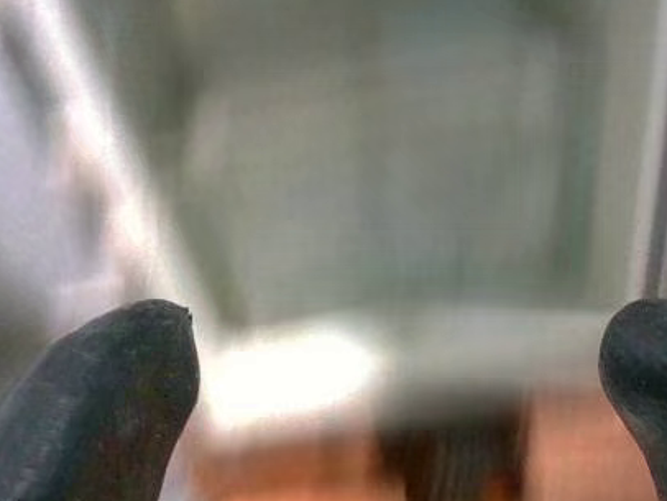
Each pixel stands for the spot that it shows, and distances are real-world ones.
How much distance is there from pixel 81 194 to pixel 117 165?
72 millimetres

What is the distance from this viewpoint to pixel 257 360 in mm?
704

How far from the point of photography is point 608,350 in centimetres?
9.6

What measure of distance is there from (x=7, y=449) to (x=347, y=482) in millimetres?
728

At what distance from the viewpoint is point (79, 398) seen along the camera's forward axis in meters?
0.07

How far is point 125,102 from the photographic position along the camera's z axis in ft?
1.97

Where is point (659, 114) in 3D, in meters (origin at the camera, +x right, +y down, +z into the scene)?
(0.226, -0.095, 0.459)

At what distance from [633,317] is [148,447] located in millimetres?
67

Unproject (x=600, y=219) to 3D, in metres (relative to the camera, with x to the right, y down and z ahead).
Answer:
(0.231, -0.027, 0.571)

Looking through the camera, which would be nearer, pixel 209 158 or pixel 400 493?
pixel 209 158

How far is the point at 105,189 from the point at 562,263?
447 millimetres

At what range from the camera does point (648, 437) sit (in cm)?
8.7

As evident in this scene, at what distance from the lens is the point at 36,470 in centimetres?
6.0

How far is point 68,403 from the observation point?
0.220 ft

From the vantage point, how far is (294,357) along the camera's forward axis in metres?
0.70

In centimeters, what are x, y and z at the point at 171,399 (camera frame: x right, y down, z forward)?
(-2.3, 2.1, 9.3)

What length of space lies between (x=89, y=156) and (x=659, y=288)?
447mm

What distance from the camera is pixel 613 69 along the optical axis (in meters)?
0.50
